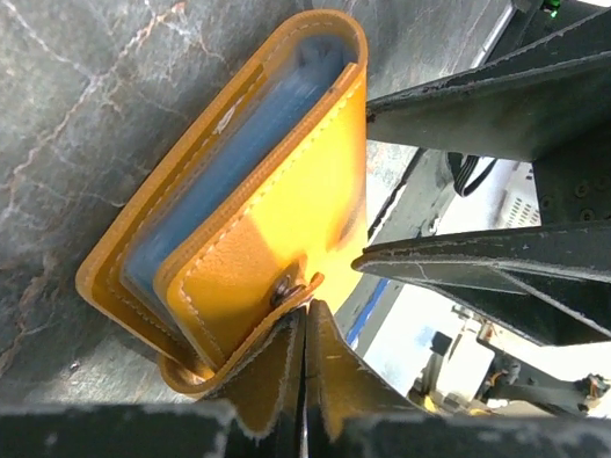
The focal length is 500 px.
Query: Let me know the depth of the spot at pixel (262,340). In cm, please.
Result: About 10.8 centimetres.
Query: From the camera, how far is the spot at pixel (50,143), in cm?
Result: About 7.4 centimetres.
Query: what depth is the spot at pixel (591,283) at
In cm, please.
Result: About 14.6 centimetres.
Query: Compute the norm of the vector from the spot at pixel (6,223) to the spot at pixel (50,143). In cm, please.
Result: About 1.3 centimetres.
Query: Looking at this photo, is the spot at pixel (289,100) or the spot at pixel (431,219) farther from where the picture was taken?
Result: The spot at pixel (431,219).
